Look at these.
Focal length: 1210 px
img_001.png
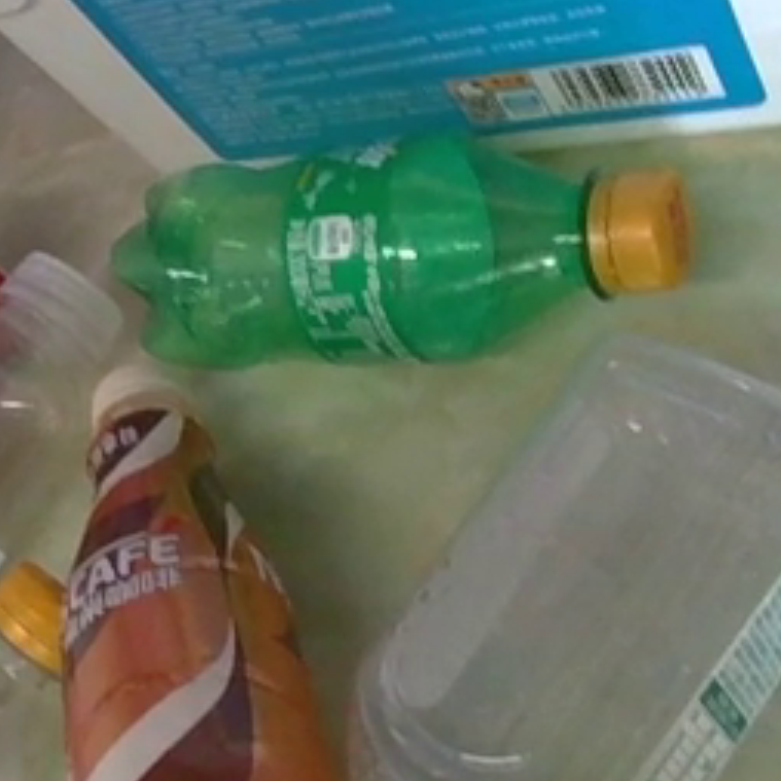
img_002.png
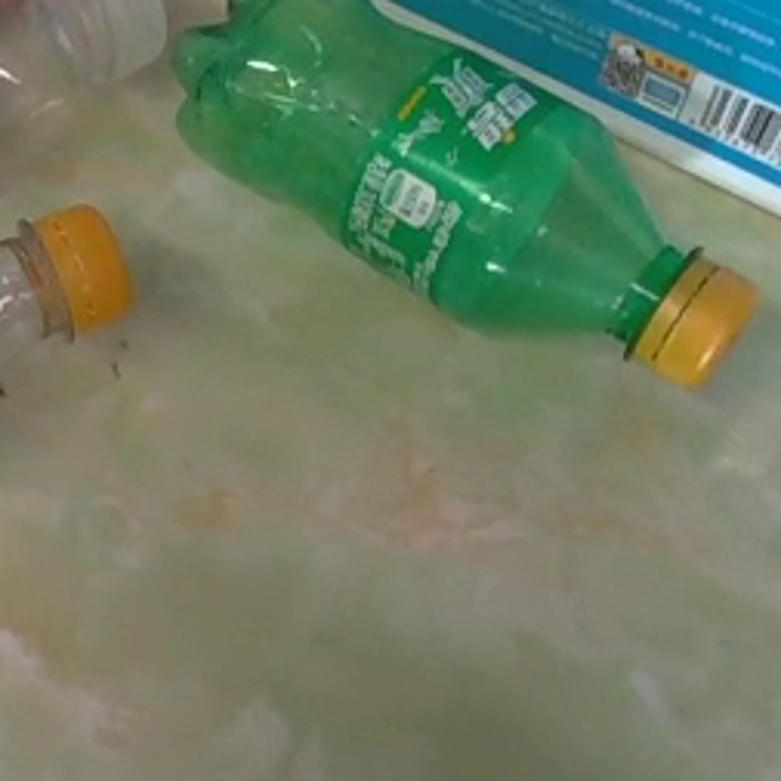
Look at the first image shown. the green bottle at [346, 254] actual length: 163 mm.
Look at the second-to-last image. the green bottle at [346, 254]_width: 56 mm.
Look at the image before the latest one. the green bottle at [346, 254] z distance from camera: 306 mm.
